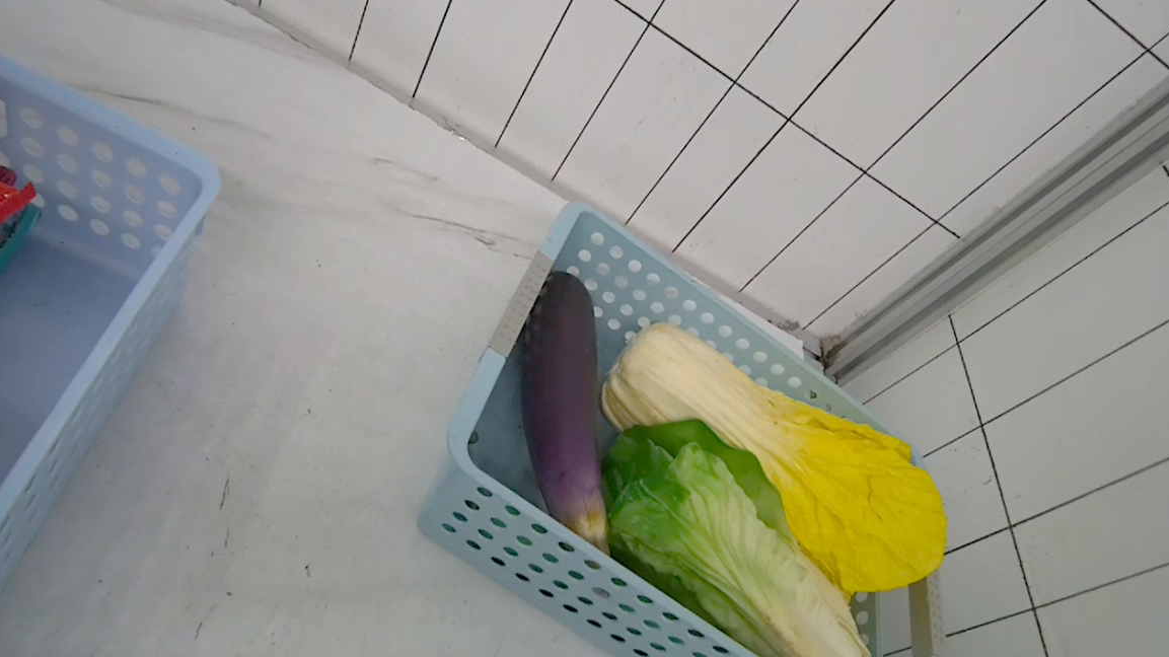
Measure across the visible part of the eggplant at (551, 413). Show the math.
Physical span ≈ 4.2 cm
Edge pixels: (523, 415), (597, 411)
Span in the image = √((597 - 523)² + (415 - 411)²) = 74 px
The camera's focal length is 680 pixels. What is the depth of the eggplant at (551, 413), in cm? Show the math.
Depth = focal length × physical span / span in the image = 680 × 4.2 / 74 = 38.6 cm
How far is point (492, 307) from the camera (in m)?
0.465
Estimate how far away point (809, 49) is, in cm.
48.7
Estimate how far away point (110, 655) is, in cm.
27.1
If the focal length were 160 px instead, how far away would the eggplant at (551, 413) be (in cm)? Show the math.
Depth = focal length × physical span / span in the image = 160 × 4.2 / 74 = 9.1 cm
